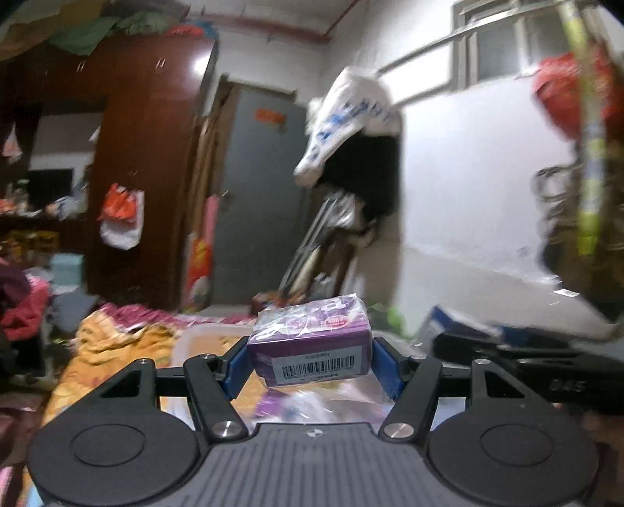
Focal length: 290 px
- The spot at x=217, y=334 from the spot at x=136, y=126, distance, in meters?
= 2.180
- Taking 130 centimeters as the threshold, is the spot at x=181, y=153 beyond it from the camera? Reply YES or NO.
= YES
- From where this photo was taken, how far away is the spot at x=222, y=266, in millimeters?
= 2498
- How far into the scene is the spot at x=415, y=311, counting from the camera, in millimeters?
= 1096
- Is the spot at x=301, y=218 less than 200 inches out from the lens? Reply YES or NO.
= YES
